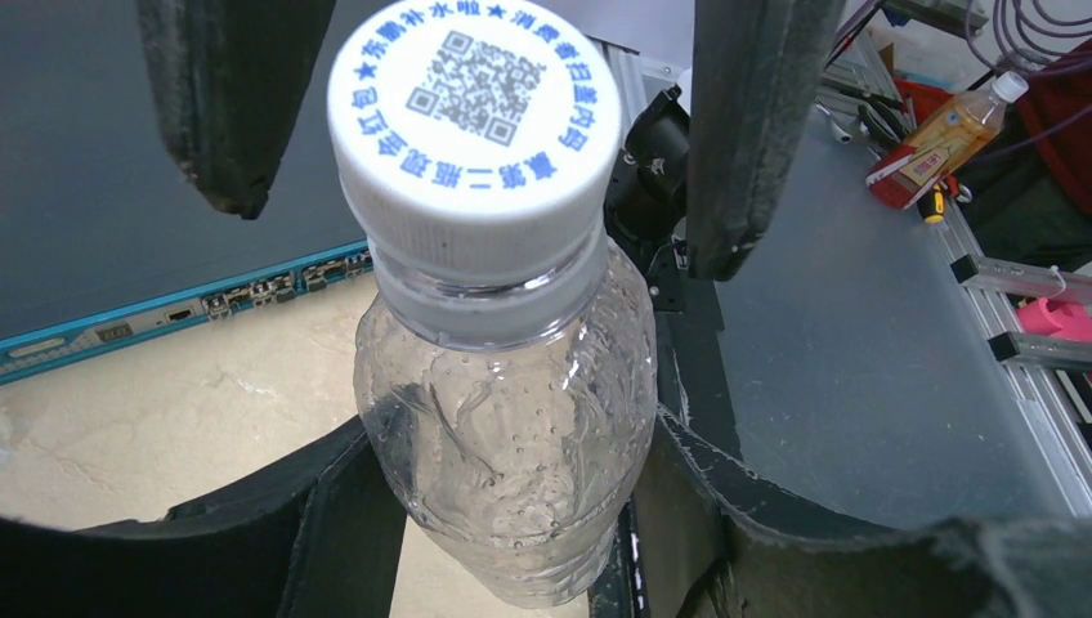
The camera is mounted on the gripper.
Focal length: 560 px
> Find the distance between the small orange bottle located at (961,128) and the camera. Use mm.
about 657 mm
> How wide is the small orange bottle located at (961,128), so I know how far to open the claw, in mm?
about 69 mm
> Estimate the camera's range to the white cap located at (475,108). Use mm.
about 55 mm
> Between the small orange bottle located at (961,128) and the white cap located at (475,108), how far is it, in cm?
about 80.5 cm
